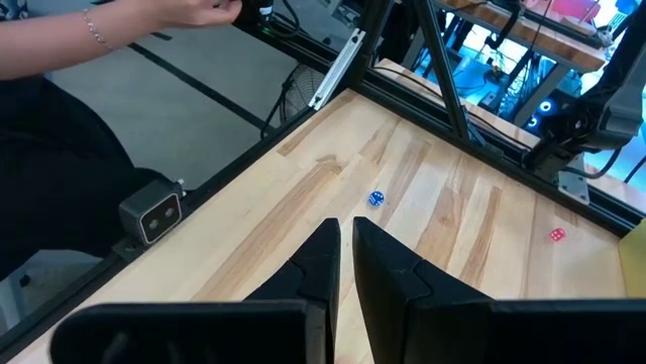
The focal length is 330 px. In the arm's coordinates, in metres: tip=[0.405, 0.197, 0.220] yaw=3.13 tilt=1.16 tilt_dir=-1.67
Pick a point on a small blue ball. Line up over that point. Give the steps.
Small blue ball: at (375, 198)
Where the gripper would land: below the image
Gap right in the image ≈ 0.104 m
Gap up in the image ≈ 0.228 m
Image right, in the arm's axes = (cos(yaw), sin(yaw)) = (cos(3.13), sin(3.13)) = (-1.000, 0.012)
Image up, in the arm's axes = (-sin(yaw), cos(yaw)) = (-0.012, -1.000)
Move = gap right · image right + gap up · image up = 0.104 · (-1.000, 0.012) + 0.228 · (-0.012, -1.000) = (-0.107, -0.227) m
Goal = tip + move = (0.405, 0.197) + (-0.107, -0.227) = (0.298, -0.030) m
Length of the move = √((-0.107)² + (-0.227)²) = 0.251 m
Lined up to begin with (within 0.02 m)? 0.251 ≥ 0.02, so no
